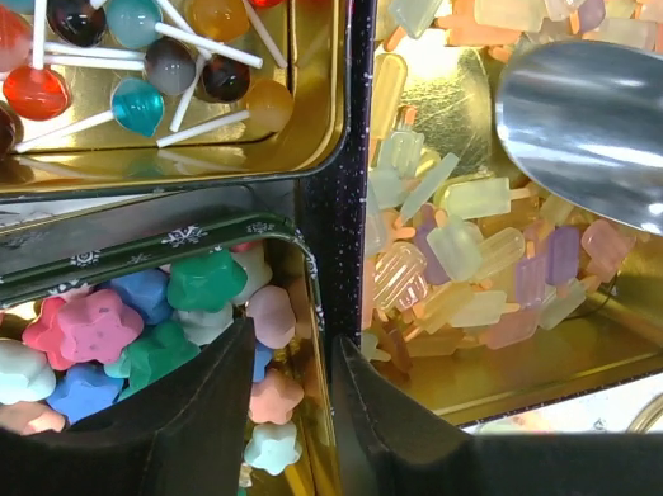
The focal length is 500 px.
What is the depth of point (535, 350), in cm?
22.7
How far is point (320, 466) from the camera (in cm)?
21.5
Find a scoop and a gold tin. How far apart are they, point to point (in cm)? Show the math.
Scoop: at (605, 122), depth ≈ 16.4 cm
Gold tin: at (106, 157), depth ≈ 14.6 cm
Offset across the image ≈ 15.9 cm
Depth offset = 16.4 − 14.6 = 1.8 cm
Total distance = √(offset across the image² + depth offset²) = √(15.9² + 1.8²) = 16.0 cm
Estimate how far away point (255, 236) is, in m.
0.124
